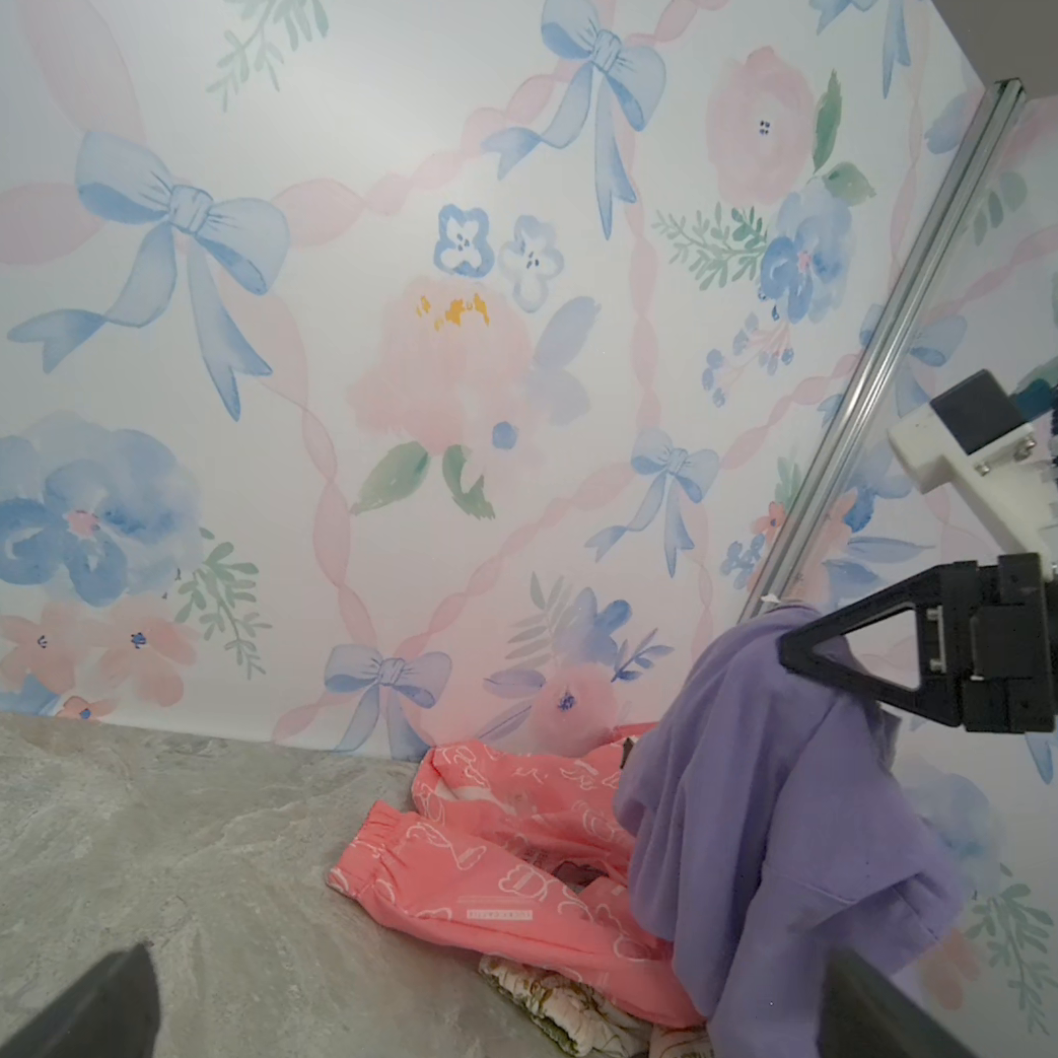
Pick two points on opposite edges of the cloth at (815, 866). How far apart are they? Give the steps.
Actual size ≈ 14.7 cm
Opposite edges: (672, 949), (912, 811)
Size in the image = sqrt((912 - 672)^2 + (949 - 811)^2) = 277 px
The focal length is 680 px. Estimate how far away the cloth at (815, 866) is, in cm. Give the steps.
Depth = focal length * actual size / size in the image = 680 * 14.7 / 277 = 36.1 cm
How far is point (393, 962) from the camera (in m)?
0.440
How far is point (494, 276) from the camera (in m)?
0.627
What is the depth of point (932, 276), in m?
0.861
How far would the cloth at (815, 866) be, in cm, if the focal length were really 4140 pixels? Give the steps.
Depth = focal length * actual size / size in the image = 4140 * 14.7 / 277 = 219.7 cm
